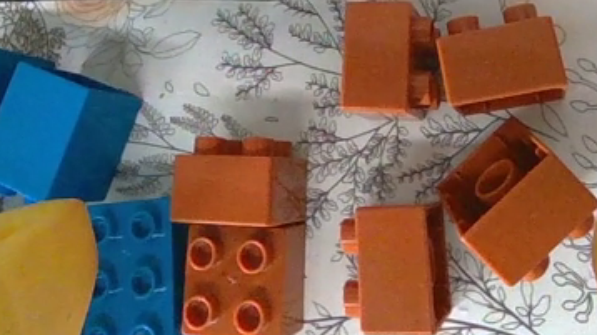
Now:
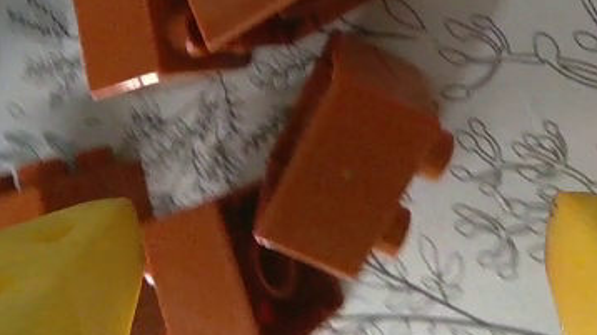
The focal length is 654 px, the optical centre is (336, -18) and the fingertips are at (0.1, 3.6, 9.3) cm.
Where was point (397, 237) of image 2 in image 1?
[540, 271]
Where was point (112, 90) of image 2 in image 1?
[359, 110]
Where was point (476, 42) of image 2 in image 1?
out of view
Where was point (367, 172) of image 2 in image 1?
[545, 221]
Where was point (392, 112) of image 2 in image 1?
[575, 189]
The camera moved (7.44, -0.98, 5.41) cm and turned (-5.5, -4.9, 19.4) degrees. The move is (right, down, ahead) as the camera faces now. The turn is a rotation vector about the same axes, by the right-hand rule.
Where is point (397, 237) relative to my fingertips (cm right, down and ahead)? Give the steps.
Same point in image 1: (540, 271)
Lens distortion: small
Without the rotation = (540, 271) rotated by (5.5, 4.9, -19.4) degrees = (670, 116)
Disparity in x = 670 - 397 = 273 px
Pixels from centre = 670 - 336 = 334 px
Depth = (focal length · move right - pixels from centre · move ahead) / disparity = (654 · 7.44 - 334 · 5.41) / 273 = (4865.76 - 1806.94) / 273 = 3058.82 / 273 = 11.2 cm
Right of the camera = (x - centre x) · depth / focal length = (397 - 336) · 11.2 / 654 = 1.0 cm
Down from the camera = (y - centre y) · depth / focal length = (237 - (-18)) · 11.2 / 654 = 4.4 cm
From the fingertips = (right, down, depth) - fingertips = (1.0, 4.4, 11.2) - (0.1, 3.6, 9.3) = (0.9, 0.8, 1.9) cm
If I closed now, would that point be between the fingertips? maybe
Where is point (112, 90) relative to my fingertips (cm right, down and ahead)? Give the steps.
Same point in image 1: (359, 110)
Lens distortion: small
Without the rotation = (359, 110) rotated by (5.5, 4.9, -19.4) degrees = (444, 24)
Disparity in x = 444 - 112 = 332 px
Pixels from centre = 444 - 336 = 108 px
Depth = (focal length · move right - pixels from centre · move ahead) / disparity = (654 · 7.44 - 108 · 5.41) / 332 = (4865.76 - 584.28) / 332 = 4281.48 / 332 = 12.9 cm
Right of the camera = (x - centre x) · depth / focal length = (112 - 336) · 12.9 / 654 = -4.4 cm
Down from the camera = (y - centre y) · depth / focal length = (90 - (-18)) · 12.9 / 654 = 2.1 cm
From the fingertips = (right, down, depth) - fingertips = (-4.4, 2.1, 12.9) - (0.1, 3.6, 9.3) = (-4.5, -1.5, 3.6) cm
If I closed now, would that point be between the fingertips? no
